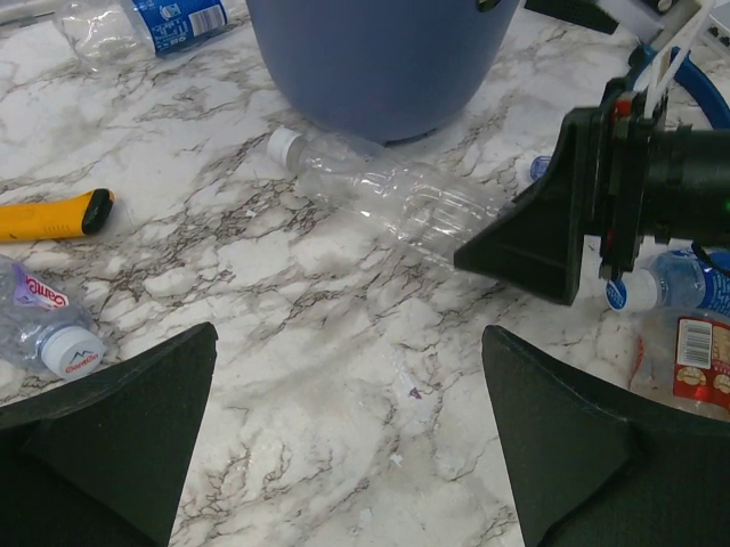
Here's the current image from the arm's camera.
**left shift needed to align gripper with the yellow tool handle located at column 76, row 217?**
Yes

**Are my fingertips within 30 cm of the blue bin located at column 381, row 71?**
Yes

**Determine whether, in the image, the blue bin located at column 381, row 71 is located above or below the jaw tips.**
Above

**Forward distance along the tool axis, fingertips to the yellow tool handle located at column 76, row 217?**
17.3 cm

